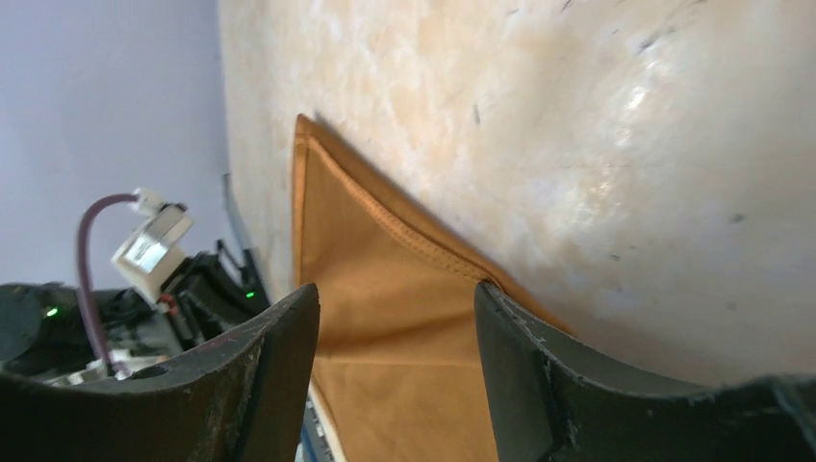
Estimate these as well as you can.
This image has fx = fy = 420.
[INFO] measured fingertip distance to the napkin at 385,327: 8.7 cm
